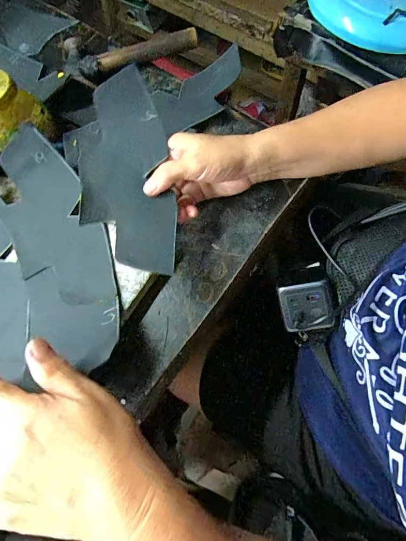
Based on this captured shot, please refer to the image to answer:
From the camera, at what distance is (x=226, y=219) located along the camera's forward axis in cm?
34.0

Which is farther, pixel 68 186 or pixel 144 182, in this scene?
pixel 68 186

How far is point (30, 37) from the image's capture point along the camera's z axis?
445mm

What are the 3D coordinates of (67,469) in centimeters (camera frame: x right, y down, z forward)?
(-7.7, 10.9, 22.5)

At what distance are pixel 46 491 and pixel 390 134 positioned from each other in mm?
382

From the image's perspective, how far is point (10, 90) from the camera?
12.67 inches

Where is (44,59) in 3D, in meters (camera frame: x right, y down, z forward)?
(-0.236, -0.320, 0.441)

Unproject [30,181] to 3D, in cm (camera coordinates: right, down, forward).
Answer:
(-17.6, -9.8, 33.3)

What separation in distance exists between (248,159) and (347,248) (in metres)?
0.150

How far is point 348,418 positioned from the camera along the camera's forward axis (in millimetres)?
339

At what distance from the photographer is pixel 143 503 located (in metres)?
0.225

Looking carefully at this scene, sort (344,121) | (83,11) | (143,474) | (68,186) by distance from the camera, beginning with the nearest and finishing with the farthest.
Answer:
(143,474), (344,121), (68,186), (83,11)

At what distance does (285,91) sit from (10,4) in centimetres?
55.4

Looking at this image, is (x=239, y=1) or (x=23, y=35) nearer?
(x=23, y=35)

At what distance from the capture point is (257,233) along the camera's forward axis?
1.084 feet

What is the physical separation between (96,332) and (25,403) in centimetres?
7.7

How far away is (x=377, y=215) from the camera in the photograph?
36.8cm

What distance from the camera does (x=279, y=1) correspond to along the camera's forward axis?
770 millimetres

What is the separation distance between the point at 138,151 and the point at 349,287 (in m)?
0.250

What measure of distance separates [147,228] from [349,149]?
8.43 inches

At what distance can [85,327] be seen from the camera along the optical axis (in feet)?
1.006

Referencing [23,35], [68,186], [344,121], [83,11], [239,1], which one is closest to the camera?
[344,121]

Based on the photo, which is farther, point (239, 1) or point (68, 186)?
point (239, 1)
